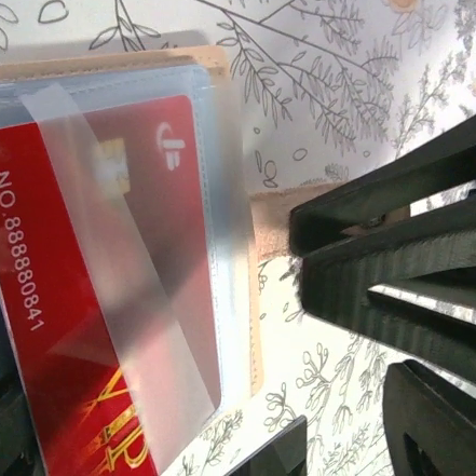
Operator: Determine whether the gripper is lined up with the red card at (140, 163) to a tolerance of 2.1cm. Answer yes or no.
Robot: No
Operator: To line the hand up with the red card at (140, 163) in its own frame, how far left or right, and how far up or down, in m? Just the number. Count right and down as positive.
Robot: [-0.017, -0.042]
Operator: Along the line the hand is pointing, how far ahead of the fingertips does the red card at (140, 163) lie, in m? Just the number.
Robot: 0.016
